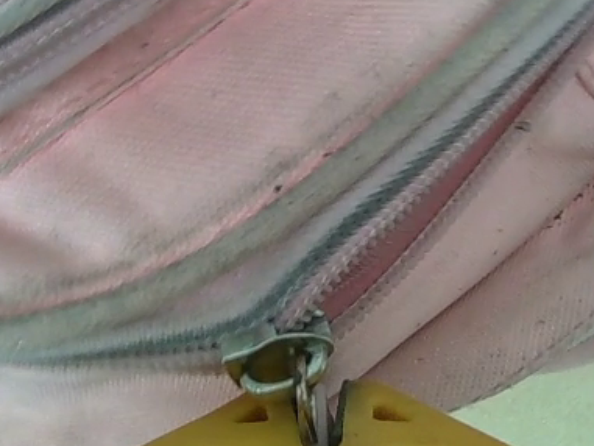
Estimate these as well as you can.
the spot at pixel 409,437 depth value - 0.075 m.
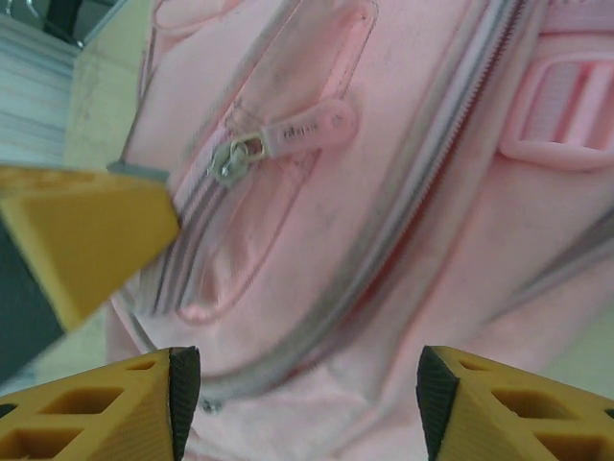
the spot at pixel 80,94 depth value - 0.563 m.
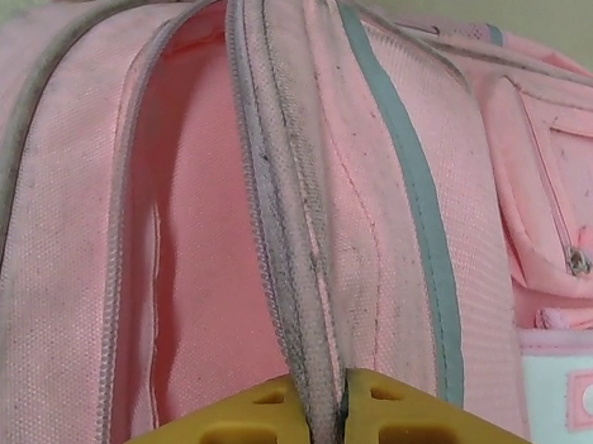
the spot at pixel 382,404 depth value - 0.076 m.
